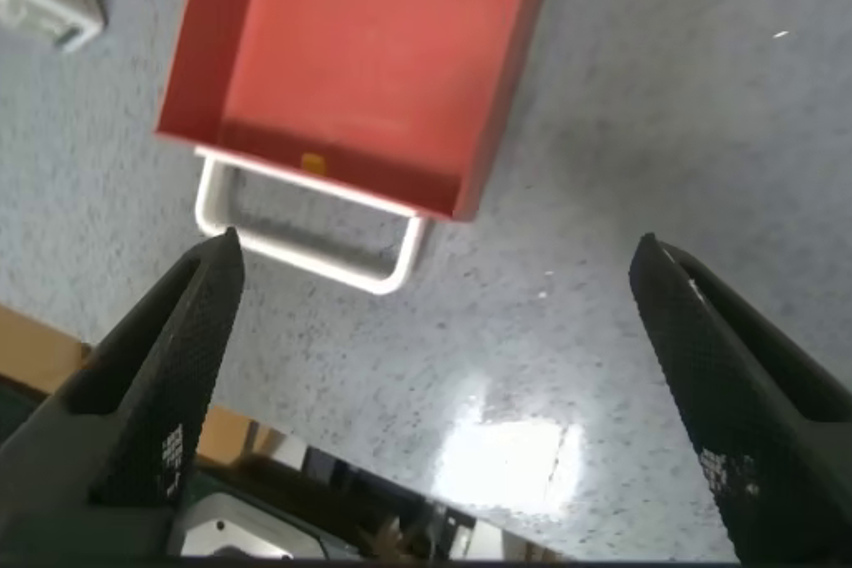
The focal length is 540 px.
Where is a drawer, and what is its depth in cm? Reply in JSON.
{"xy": [358, 72], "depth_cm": 35.2}
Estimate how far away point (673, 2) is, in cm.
30.0
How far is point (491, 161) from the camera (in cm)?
31.7
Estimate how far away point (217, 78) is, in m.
0.36
